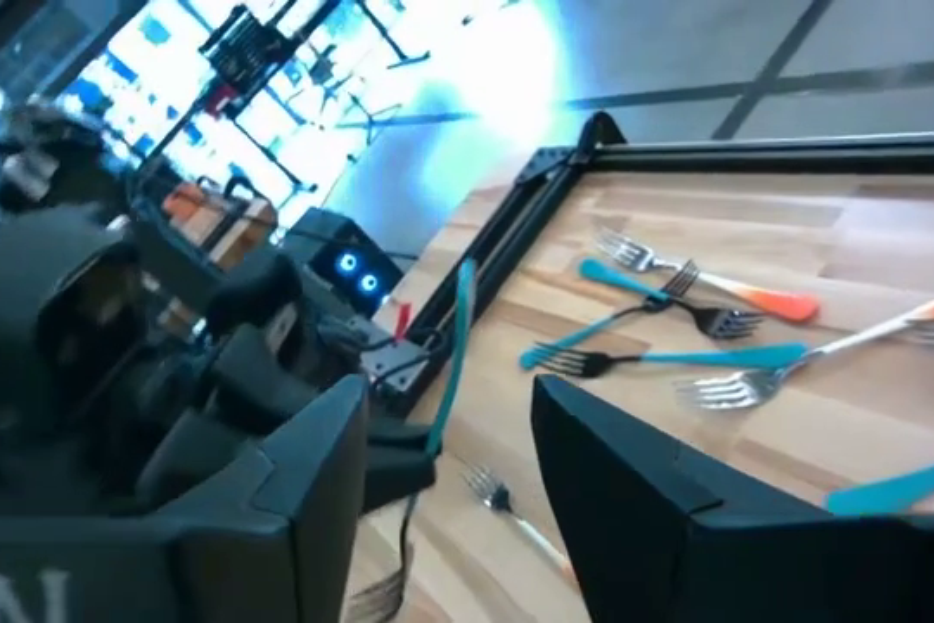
Is the gripper's fingertip position short of the slim teal-handled utensil at (888, 495) after moving 4.6 in forward? Answer yes or no.
yes
Is the orange-handled fork at (791, 305) to the left of the fingers? Answer yes or no.
no
quick one: in the image, would the slim teal-handled utensil at (888, 495) go down or up to get to the orange-handled fork at (791, 305)?
up
Tell me: which way should the gripper move sideways to avoid the slim teal-handled utensil at (888, 495), left or right?
left
Looking at this image, if the gripper moves 6.4 in forward, will the fingertips travel beyond the orange-handled fork at (791, 305)? Answer yes or no.
no
